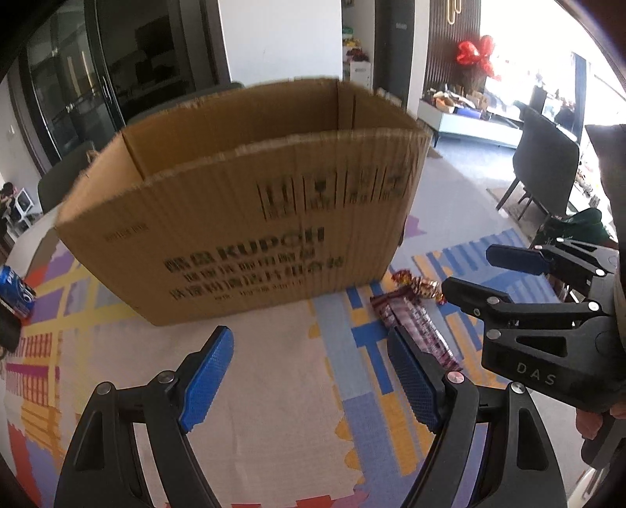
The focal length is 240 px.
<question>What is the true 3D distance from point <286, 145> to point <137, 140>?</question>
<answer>19.8 cm</answer>
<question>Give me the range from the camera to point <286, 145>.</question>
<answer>9.1 cm</answer>
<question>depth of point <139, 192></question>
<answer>8.6 cm</answer>
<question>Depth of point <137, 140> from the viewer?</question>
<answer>17.2 cm</answer>
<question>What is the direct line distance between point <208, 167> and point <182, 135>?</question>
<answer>15.4 cm</answer>
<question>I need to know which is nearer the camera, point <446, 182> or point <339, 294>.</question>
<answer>Point <339, 294></answer>
